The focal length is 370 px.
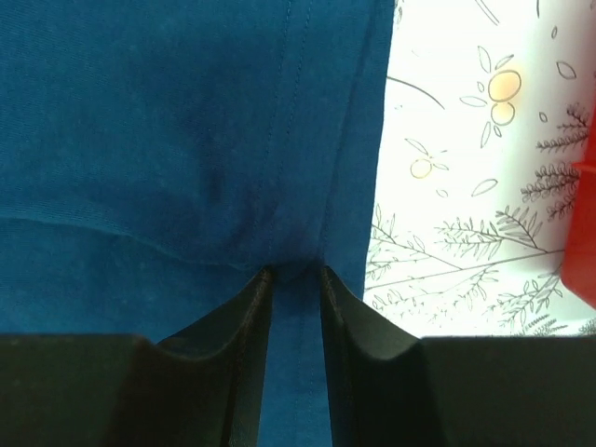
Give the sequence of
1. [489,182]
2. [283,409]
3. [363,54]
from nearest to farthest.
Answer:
[363,54] → [489,182] → [283,409]

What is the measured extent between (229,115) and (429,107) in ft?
0.24

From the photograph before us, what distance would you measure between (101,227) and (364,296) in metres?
0.11

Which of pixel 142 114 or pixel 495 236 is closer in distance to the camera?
pixel 142 114

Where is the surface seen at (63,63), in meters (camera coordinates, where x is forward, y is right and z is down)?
(0.119, -0.077, -0.054)

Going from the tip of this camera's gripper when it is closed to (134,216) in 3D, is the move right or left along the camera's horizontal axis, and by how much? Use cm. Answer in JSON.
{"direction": "left", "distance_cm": 6.2}

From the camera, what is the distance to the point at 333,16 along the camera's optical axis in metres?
0.12

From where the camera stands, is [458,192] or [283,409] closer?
[458,192]

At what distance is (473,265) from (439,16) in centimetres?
10.2

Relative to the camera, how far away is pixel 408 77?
0.13 metres

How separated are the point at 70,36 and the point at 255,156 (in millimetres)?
70

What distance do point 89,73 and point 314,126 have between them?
7.8 cm

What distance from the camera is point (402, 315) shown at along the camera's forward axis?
0.17 m

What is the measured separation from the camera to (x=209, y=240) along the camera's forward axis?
5.74 inches

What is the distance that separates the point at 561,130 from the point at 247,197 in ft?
0.42

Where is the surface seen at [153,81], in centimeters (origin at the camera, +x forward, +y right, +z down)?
(12.4, -4.9, -5.0)

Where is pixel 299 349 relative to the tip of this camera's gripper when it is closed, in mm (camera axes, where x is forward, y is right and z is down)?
(19, 2, 37)

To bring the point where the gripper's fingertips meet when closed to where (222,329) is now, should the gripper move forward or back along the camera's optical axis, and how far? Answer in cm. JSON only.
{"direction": "back", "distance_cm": 6.6}

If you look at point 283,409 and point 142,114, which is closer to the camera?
point 142,114

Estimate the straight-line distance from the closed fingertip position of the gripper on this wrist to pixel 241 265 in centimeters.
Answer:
2.2

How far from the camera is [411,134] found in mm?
139

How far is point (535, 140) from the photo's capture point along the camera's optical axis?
145mm

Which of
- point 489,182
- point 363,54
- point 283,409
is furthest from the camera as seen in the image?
point 283,409

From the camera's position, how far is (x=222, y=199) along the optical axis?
0.462 feet

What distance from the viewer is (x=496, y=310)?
0.564 ft

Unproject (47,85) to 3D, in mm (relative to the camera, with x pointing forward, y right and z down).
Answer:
(121, -84, -48)

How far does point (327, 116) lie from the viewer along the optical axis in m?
0.13
